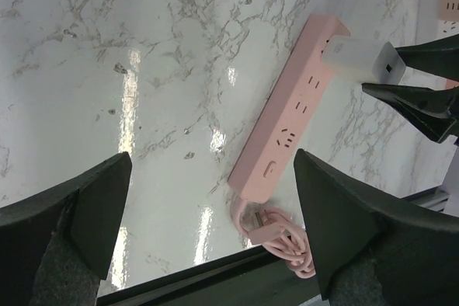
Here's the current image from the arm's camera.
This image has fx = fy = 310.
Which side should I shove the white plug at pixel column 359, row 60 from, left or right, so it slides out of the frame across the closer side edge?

Left.

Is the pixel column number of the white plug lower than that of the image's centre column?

No.

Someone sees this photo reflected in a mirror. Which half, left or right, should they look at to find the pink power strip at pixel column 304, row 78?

Left.

